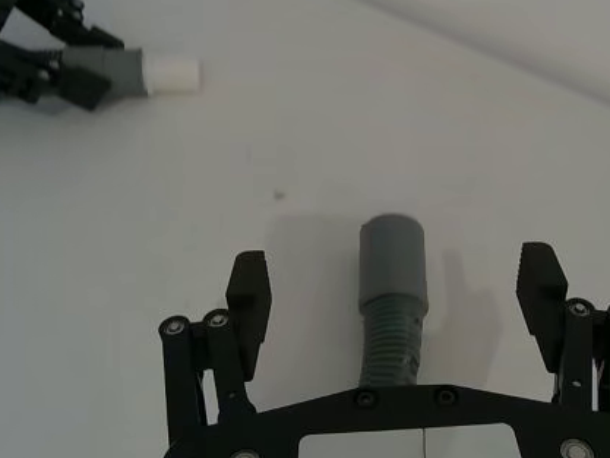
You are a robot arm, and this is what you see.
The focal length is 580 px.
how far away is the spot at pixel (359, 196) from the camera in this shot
I'd estimate 25.5 cm.
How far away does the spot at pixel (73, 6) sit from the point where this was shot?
29.3 cm or so.
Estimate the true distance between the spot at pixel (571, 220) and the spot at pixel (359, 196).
Best guess: 9.6 cm.
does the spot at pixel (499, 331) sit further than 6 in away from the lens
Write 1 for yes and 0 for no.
1
